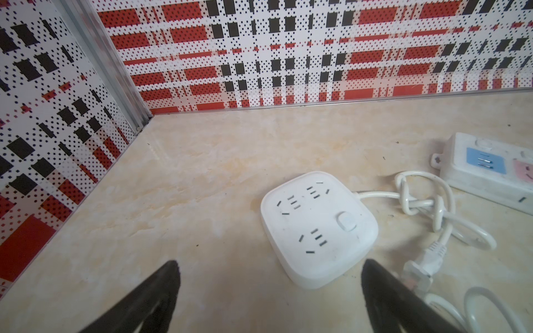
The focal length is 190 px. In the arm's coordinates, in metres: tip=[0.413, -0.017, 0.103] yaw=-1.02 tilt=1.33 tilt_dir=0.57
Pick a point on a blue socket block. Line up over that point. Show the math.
Blue socket block: pixel (480, 158)
Spot straight below the gripper: (279, 320)
Offset right in the image ≈ 0.254 m
Offset up in the image ≈ 0.139 m
Image right, in the arm's axes = (cos(yaw), sin(yaw)) = (cos(-1.02), sin(-1.02)) = (0.523, -0.852)
Image up, in the arm's axes = (-sin(yaw), cos(yaw)) = (0.852, 0.523)
Move = offset right × image right + offset up × image up = 0.254 × (0.523, -0.852) + 0.139 × (0.852, 0.523) = (0.251, -0.144) m
New position = tip + move = (0.413, -0.017) + (0.251, -0.144) = (0.664, -0.161) m
Distance to move = √(0.251² + (-0.144)²) = 0.289 m
Lined up before the move (within 0.02 m)? 0.289 ≥ 0.02, so no
